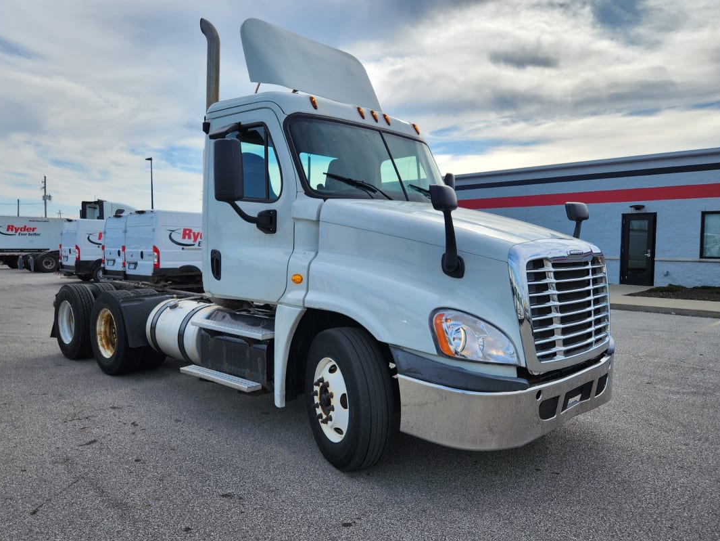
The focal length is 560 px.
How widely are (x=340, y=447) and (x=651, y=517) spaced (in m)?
1.83

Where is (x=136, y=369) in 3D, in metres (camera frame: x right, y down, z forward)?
(-2.55, 1.12, 6.32)

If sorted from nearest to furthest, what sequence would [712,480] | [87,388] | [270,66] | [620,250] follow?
[712,480] → [270,66] → [87,388] → [620,250]

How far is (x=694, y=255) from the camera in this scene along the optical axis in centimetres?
1743

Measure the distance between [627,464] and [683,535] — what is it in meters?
0.96

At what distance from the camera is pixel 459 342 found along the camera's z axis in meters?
3.19

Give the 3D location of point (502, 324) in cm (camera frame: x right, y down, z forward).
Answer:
(81, 31, 322)

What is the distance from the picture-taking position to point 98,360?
256 inches

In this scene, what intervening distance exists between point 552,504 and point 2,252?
38077 mm

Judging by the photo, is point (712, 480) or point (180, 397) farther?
point (180, 397)

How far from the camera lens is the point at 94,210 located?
25866 millimetres

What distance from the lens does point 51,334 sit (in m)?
7.30

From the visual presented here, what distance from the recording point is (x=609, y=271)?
19152mm

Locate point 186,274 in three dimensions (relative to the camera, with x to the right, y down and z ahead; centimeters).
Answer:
(-438, 10, 1406)

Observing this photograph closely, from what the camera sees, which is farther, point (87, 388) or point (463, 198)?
point (463, 198)

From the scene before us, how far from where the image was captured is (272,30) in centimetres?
490

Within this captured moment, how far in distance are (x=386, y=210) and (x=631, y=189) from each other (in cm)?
1705

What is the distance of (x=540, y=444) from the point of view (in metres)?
4.23

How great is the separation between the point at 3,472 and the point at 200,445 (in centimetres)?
128

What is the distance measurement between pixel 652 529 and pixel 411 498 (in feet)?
4.28

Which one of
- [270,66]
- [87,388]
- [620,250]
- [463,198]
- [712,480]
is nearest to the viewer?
[712,480]

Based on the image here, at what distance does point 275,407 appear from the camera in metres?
5.20
